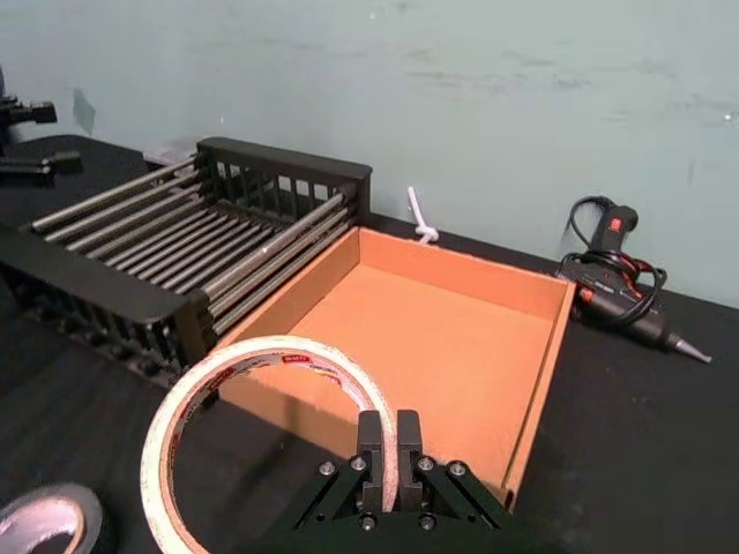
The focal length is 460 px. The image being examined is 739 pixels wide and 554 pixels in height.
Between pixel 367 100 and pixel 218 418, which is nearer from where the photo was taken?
pixel 218 418

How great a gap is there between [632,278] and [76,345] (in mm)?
449

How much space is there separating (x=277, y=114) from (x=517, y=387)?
0.437 m

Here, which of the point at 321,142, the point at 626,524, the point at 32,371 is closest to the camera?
the point at 626,524

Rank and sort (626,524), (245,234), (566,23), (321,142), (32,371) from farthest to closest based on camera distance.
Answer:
1. (321,142)
2. (245,234)
3. (566,23)
4. (32,371)
5. (626,524)

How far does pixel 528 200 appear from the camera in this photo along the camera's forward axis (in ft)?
1.488

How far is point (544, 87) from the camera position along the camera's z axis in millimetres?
396

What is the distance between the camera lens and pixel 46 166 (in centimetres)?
37.0

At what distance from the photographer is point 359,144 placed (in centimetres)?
52.6

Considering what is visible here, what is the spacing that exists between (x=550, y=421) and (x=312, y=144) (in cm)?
41.9

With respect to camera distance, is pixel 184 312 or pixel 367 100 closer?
pixel 184 312

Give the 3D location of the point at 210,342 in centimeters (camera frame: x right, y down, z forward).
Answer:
(-10.6, 3.8, 29.8)

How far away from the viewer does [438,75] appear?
0.439 m

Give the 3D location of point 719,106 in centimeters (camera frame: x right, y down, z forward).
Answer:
(26.3, -13.4, 34.1)

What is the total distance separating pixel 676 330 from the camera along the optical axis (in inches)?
13.54

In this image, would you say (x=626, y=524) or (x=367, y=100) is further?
(x=367, y=100)

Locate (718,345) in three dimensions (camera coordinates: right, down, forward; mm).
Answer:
(272, 49, 354)

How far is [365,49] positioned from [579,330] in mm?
344

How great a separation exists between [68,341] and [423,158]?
0.374 metres

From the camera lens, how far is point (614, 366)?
0.336 m

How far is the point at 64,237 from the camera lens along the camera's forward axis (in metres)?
0.390

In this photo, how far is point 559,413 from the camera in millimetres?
301

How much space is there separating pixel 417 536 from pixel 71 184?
2.335 feet
